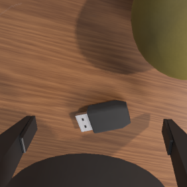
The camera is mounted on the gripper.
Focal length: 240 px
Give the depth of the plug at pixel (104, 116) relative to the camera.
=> 15.6 cm.
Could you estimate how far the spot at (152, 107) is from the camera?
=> 16.2 cm.
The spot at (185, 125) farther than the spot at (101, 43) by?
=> 2.5 cm.
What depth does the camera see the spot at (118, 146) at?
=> 18.2 cm.
